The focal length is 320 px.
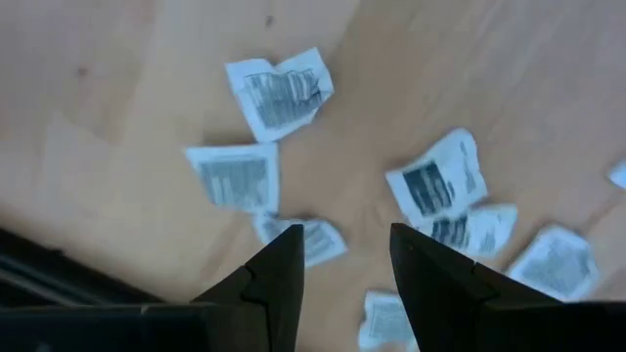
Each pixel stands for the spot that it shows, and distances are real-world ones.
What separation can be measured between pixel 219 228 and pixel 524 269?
211 millimetres

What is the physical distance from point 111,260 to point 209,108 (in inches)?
6.23

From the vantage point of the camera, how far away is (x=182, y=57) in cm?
17.9

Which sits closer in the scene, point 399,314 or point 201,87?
point 201,87

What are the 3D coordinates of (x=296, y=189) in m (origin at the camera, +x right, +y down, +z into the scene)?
(-0.012, 0.007, 0.210)

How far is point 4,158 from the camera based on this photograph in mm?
220

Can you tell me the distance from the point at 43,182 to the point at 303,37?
213 millimetres

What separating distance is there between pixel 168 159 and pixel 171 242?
0.068 metres

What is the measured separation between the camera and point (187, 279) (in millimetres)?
252

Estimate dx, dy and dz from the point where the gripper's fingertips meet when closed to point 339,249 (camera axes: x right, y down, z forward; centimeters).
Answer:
(0.7, 3.0, 11.0)

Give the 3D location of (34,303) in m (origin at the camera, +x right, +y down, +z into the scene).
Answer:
(-0.228, 0.101, 0.254)

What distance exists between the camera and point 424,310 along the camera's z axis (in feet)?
0.261

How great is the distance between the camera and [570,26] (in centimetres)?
15.3

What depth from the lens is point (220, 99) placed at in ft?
0.623

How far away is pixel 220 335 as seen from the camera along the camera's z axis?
3.9cm

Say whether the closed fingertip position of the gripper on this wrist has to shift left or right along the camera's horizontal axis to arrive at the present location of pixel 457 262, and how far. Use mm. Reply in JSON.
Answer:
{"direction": "right", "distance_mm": 23}

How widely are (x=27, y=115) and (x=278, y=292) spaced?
0.232 m

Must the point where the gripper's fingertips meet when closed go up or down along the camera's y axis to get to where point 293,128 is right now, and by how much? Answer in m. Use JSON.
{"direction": "up", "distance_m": 0.049}

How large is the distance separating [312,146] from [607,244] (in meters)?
0.197

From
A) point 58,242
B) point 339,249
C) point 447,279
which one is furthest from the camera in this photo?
point 58,242

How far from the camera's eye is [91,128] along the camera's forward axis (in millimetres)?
202

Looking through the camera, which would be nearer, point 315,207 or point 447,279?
point 447,279

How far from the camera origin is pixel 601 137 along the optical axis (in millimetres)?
173

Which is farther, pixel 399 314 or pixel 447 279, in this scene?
pixel 399 314

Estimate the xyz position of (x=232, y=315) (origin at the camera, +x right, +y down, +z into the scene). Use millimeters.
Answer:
(-11, 19, 43)

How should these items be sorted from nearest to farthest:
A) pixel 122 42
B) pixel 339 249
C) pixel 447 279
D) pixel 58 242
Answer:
pixel 447 279 < pixel 122 42 < pixel 339 249 < pixel 58 242

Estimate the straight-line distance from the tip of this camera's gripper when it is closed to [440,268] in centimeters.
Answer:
4.2
